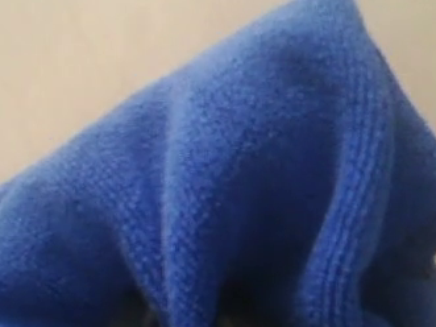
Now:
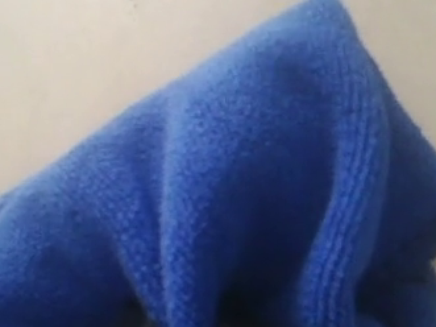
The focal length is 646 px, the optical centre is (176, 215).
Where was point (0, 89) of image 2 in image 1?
[109, 34]
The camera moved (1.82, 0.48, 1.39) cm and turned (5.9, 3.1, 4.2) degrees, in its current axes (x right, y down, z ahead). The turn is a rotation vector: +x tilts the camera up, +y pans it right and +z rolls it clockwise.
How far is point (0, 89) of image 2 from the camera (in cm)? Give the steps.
In image 1: (109, 34)
Lens distortion: small
With the camera's turn undone = (109, 34) rotated by (-5.9, -3.1, -4.2) degrees = (65, 109)
Disparity in x = 65 - 0 = 65 px
Pixels from centre = 65 - 176 = -111 px
Depth = (focal length * move right - pixels from centre * move ahead) / disparity = (646 * 1.82 - (-111) * 1.39) / 65 = (1175.72 - (-154.29)) / 65 = 1330.01 / 65 = 20.5 cm
